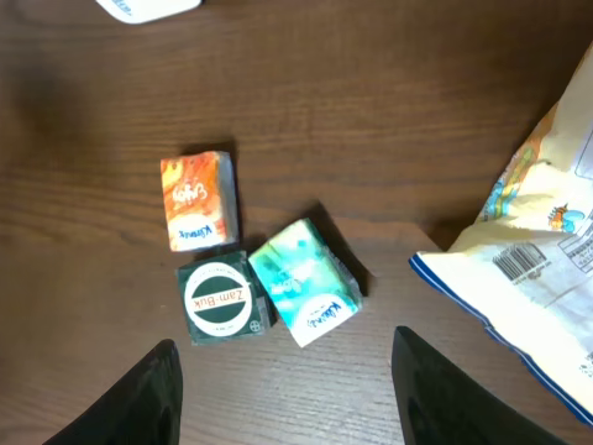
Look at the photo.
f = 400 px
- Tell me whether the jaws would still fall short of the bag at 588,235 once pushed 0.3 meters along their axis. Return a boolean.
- False
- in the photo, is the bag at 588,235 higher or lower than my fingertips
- Higher
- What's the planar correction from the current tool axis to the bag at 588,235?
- Right: 16.8 centimeters / down: 2.5 centimeters
